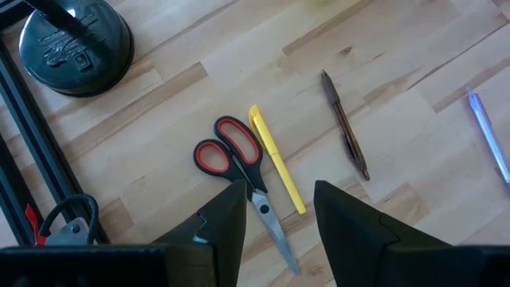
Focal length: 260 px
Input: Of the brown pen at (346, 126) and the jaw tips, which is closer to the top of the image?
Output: The brown pen at (346, 126).
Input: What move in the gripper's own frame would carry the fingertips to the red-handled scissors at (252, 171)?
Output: Left by 1.7 centimetres, down by 7.3 centimetres and forward by 17.3 centimetres.
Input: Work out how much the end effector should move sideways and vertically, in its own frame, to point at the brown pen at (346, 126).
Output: Right by 9.5 centimetres and down by 2.7 centimetres.
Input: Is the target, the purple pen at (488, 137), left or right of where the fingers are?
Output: Right.
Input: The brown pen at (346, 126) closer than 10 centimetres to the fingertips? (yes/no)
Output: No.
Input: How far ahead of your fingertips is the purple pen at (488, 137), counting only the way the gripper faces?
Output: 19.2 centimetres.
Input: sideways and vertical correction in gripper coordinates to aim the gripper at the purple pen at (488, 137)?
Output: Right by 26.2 centimetres and down by 3.8 centimetres.
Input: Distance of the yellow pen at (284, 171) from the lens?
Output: 29.7 centimetres.
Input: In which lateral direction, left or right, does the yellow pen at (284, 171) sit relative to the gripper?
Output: Right.
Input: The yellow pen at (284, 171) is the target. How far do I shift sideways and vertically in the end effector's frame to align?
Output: Right by 2.0 centimetres and down by 7.4 centimetres.
